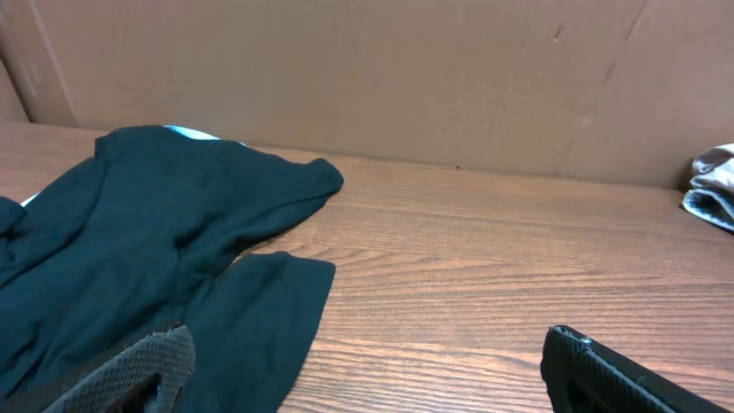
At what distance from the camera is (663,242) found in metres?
0.49

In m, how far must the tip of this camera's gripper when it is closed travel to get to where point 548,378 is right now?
0.05

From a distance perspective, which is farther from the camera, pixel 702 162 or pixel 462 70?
pixel 702 162

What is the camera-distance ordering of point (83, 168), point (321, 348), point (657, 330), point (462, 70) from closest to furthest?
1. point (321, 348)
2. point (657, 330)
3. point (83, 168)
4. point (462, 70)

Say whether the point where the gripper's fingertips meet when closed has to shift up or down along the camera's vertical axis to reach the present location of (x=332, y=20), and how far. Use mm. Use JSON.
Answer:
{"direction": "up", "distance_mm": 286}

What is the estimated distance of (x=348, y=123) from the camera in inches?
23.14

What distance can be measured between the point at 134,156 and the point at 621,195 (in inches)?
28.77

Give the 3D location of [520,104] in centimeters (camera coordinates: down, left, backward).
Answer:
(-15.7, -23.2, -56.6)

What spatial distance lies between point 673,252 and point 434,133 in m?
0.36

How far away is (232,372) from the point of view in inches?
9.83

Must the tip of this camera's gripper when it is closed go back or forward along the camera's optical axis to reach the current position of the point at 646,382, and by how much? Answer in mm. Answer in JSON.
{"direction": "back", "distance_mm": 31}

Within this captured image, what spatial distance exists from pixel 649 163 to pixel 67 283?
2.612ft

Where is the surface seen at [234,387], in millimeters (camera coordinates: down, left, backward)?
(117, 87, -241)

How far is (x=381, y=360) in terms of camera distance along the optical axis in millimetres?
285

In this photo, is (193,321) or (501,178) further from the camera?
(501,178)

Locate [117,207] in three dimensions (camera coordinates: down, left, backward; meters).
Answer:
(0.000, 0.260, -0.384)

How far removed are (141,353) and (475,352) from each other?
27.7cm

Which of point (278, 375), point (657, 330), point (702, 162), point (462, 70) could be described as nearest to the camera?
point (278, 375)

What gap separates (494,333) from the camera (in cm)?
32.2

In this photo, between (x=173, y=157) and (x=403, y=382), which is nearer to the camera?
(x=403, y=382)

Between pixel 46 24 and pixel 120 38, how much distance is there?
0.10m

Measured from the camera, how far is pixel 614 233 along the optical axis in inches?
19.53

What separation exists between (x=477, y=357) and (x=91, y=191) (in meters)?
0.43

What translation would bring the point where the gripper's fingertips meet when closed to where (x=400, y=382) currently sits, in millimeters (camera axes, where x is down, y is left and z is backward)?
(94, -25, -175)

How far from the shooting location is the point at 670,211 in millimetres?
572

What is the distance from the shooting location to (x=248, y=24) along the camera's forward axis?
505mm

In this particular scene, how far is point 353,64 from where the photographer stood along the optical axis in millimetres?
534
